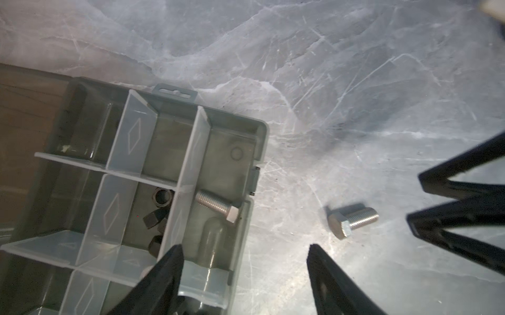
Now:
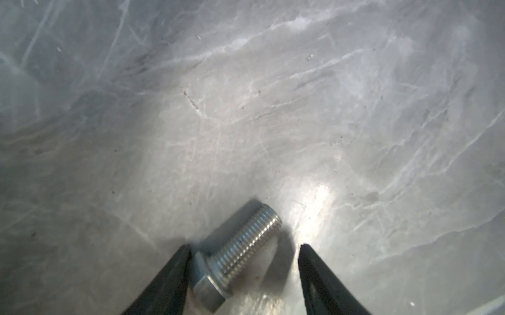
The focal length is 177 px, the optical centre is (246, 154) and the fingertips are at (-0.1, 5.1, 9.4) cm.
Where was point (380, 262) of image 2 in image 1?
[427, 271]
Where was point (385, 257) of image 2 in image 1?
[431, 269]
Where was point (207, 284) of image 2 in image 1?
[346, 223]
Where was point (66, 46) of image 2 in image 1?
[312, 107]
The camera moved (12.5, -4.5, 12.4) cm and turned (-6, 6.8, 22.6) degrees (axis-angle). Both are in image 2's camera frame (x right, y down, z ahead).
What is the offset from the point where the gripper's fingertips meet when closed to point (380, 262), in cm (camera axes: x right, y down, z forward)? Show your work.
Match in image 1: (427, 271)
Lens distortion: small
Corrected for the turn = (427, 271) rotated by (6, -6.8, -22.6) degrees = (405, 174)
Shift in y = 174 - 262 = -88 px
Pixels from centre = 174 - 154 = 20 px
Depth = (focal length * move down - pixels from centre * move ahead) / shift = (177 * (-4.5) - 20 * 12.4) / (-88) = (-796.5 - 248) / (-88) = -1044.5 / (-88) = 11.9 cm
Right of the camera ~ 9.1 cm
Down from the camera ~ 6.8 cm
Offset = (right, down, depth) - fingertips = (9.1, 6.8, 11.9) - (-0.1, 5.1, 9.4) = (9.2, 1.7, 2.5) cm
Would the fingertips close on that exact spot? no
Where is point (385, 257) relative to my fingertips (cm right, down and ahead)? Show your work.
Match in image 1: (431, 269)
Lens distortion: small, but non-square pixels can throw off triangulation
Depth by eye ~ 10.9 cm
Right of the camera ~ 8.6 cm
Down from the camera ~ 6.0 cm
Offset = (right, down, depth) - fingertips = (8.6, 6.0, 10.9) - (-0.1, 5.1, 9.4) = (8.7, 0.9, 1.5) cm
Would the fingertips close on that exact spot? no
